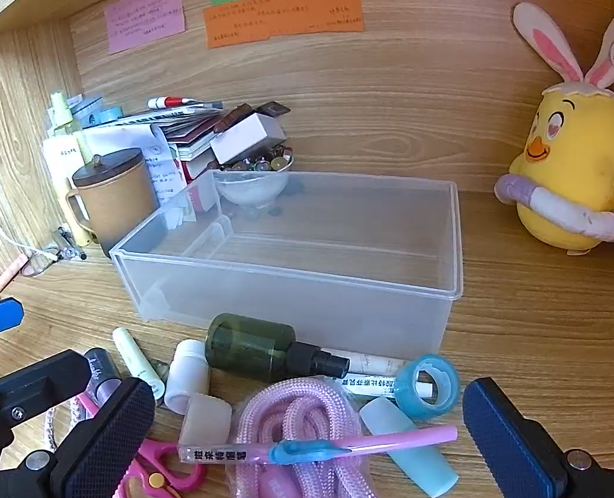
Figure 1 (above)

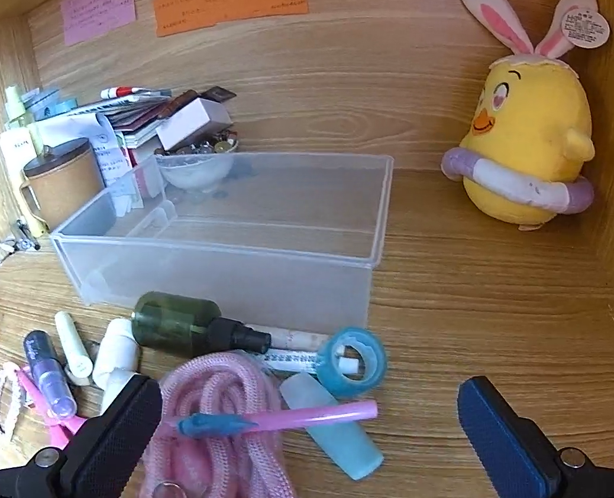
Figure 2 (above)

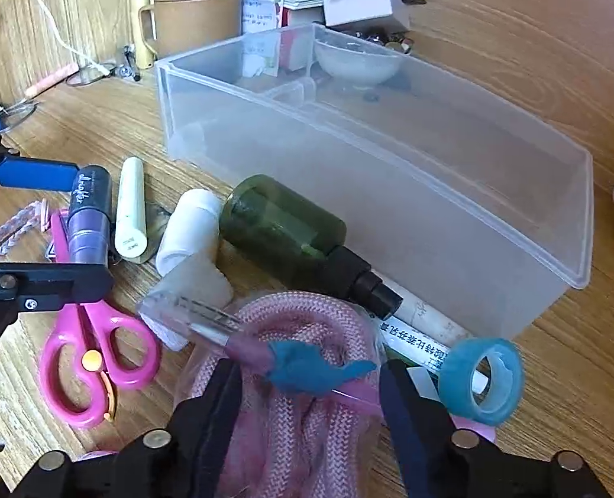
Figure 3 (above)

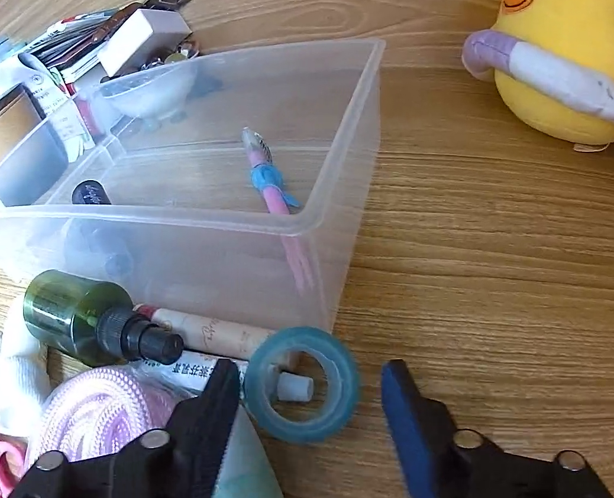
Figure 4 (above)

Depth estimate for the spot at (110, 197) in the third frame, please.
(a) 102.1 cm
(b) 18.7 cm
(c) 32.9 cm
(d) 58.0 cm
b
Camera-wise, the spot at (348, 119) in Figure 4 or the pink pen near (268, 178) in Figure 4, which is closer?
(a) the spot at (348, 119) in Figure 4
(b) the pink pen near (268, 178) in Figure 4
a
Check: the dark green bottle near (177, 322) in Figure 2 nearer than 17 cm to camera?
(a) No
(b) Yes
a
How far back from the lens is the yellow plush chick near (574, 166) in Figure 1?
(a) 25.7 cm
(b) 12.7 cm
a
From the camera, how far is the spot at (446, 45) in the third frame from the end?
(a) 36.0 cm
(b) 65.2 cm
a
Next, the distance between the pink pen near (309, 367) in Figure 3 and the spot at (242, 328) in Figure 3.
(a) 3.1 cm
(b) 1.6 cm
a
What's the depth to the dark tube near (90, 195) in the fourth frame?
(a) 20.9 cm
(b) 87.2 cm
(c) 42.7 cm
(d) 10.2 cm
a
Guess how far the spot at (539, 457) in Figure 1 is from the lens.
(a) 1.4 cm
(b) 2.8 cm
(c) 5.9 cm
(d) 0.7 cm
c
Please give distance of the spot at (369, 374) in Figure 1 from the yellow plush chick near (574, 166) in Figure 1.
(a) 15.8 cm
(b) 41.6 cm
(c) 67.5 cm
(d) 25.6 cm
d
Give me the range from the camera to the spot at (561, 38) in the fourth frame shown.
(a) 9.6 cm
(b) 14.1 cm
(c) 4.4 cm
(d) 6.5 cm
b
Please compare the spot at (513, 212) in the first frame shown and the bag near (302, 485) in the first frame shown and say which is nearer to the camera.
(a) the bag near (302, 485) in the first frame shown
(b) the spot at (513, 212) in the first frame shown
a
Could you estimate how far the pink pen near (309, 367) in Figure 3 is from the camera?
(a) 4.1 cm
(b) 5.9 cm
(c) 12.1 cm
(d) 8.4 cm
c
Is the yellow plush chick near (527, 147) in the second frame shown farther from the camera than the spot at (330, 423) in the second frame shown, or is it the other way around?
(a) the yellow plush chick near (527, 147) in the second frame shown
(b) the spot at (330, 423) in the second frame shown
a
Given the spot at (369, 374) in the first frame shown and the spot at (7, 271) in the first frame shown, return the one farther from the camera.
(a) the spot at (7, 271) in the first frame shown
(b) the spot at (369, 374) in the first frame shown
a
